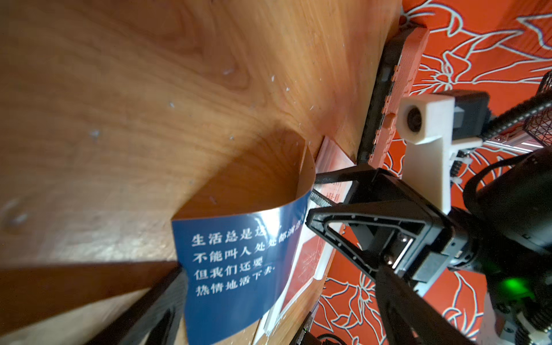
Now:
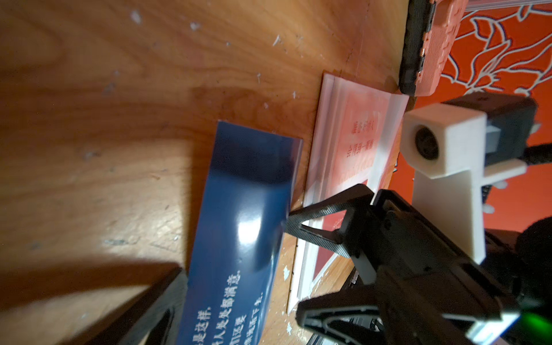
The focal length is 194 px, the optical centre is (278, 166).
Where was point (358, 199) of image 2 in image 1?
moved
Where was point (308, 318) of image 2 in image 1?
moved
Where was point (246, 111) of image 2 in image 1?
[289, 142]
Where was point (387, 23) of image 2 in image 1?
[357, 117]
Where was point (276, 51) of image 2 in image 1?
[310, 113]
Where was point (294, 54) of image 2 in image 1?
[316, 118]
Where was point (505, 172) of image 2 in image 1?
moved
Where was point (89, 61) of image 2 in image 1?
[255, 90]
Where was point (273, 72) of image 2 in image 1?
[306, 124]
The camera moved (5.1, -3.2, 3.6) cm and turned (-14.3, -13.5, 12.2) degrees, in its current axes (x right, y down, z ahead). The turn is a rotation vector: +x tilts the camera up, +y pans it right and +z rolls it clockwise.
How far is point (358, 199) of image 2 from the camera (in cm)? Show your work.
Same point in image 1: it moved, so can't triangulate
Depth ≈ 17.9 cm
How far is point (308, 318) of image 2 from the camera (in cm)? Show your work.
Same point in image 1: it moved, so can't triangulate
Depth ≈ 12.2 cm
